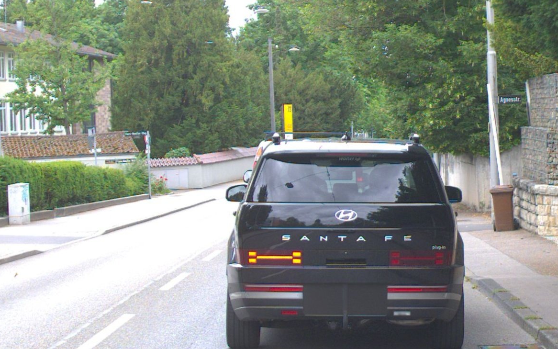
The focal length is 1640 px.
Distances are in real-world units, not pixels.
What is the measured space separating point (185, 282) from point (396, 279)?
28.3ft

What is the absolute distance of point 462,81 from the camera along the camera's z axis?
42.9m

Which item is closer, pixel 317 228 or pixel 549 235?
pixel 317 228

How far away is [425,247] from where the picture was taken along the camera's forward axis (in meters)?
12.0

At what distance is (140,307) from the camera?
1702 centimetres

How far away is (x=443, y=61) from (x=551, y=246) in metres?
21.0

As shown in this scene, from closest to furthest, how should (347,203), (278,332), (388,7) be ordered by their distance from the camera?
(347,203) < (278,332) < (388,7)

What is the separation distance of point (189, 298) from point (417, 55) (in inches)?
1026

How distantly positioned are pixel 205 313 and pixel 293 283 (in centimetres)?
458

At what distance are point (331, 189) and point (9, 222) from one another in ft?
93.1

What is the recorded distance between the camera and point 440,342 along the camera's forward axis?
1232cm

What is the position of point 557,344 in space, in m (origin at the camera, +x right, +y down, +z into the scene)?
(2.25, 1.37, 13.19)

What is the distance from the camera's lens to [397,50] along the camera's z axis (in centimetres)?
4282

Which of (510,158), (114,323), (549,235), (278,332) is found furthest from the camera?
(510,158)

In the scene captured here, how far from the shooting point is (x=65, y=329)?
594 inches

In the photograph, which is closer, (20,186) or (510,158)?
(510,158)

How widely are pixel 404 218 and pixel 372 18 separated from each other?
36462mm

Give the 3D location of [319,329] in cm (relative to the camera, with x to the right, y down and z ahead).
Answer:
(32, 120, 1284)

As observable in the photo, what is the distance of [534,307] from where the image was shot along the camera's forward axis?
16.1m

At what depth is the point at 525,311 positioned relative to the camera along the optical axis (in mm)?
15836

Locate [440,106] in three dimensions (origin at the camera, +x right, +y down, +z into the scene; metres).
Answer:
(4.30, -1.80, 43.66)

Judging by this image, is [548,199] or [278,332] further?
[548,199]

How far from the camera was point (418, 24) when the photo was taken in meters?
42.6
